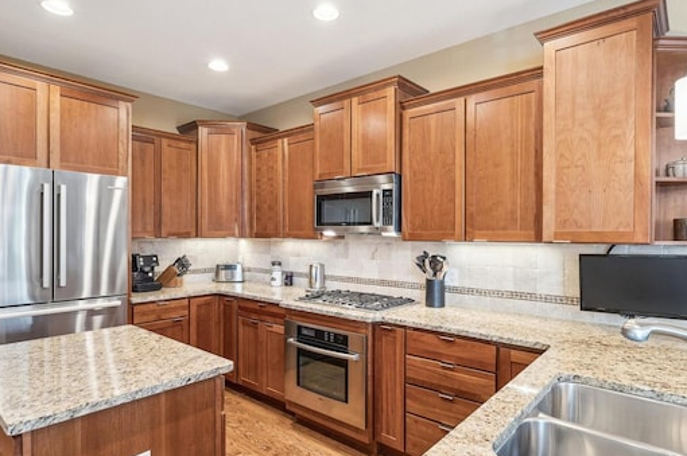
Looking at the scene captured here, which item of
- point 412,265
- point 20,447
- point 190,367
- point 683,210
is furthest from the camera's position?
point 412,265

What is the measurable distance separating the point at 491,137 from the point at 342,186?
3.88 feet

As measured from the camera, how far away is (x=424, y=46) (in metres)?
3.11

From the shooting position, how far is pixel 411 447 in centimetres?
255

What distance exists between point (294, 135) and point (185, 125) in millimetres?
1252

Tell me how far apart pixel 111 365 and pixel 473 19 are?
9.19 ft

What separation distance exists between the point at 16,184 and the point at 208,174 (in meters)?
1.68

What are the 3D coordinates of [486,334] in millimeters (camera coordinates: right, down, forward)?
(789, 585, 2275)

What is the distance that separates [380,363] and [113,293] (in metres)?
2.04

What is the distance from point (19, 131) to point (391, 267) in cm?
281

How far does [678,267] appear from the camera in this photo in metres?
2.08

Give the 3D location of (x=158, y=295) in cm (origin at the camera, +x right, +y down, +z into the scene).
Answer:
(-158, 58, 356)

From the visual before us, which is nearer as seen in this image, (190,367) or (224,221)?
(190,367)

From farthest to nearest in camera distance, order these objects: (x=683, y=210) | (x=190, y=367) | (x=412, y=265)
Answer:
(x=412, y=265) > (x=683, y=210) > (x=190, y=367)

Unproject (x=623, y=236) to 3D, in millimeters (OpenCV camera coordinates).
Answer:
(1405, 41, 2078)

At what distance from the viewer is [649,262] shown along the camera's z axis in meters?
2.15

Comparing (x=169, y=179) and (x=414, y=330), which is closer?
(x=414, y=330)

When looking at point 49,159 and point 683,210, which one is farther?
point 49,159

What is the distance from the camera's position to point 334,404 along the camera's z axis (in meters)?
2.88

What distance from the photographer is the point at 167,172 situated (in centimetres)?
398

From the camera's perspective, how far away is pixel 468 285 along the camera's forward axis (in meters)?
3.00

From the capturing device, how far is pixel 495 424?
113cm

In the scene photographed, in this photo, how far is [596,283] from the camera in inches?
91.0
